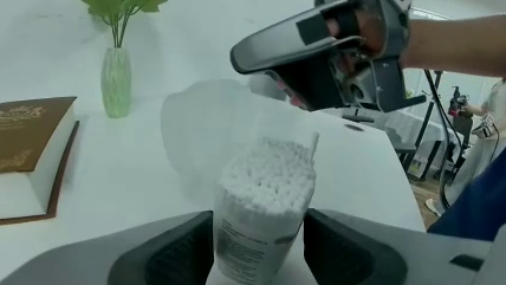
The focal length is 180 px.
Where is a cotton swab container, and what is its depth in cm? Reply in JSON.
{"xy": [266, 185], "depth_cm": 7.4}
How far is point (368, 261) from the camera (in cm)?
4.6
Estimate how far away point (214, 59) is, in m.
0.61
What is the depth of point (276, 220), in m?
0.06
